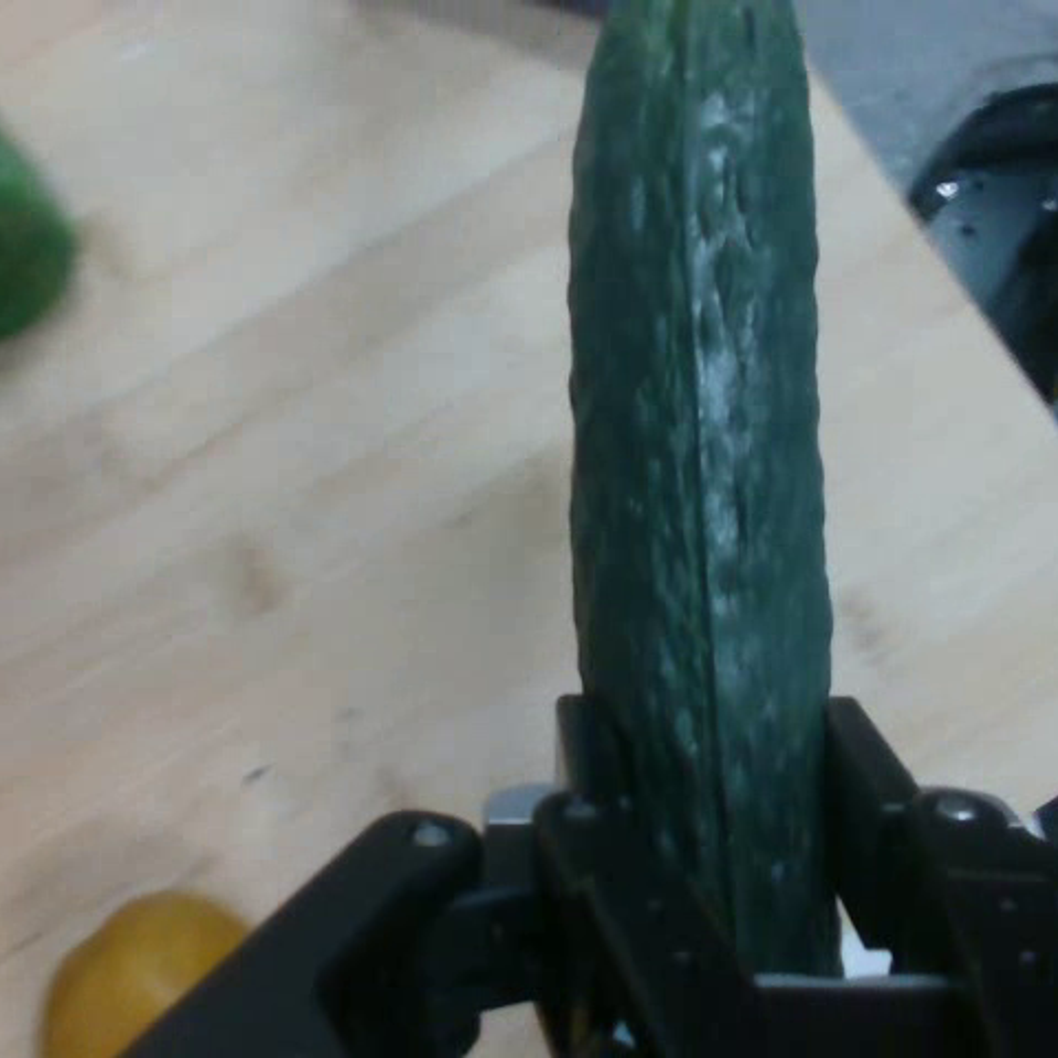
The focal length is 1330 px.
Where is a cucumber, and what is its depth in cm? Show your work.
Location: (702, 611)
Edges: (574, 492), (821, 483)
Apparent size = √((821 - 574)² + (492 - 483)²) = 247 px
Real size ≈ 3.1 cm
Distance from the camera = focal length × real size / apparent size = 1330 × 3.1 / 247 = 16.7 cm
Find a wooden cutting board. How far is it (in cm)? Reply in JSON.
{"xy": [164, 596], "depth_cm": 34.4}
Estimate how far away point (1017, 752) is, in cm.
33.7
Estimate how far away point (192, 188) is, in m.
0.36
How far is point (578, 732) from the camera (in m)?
0.16
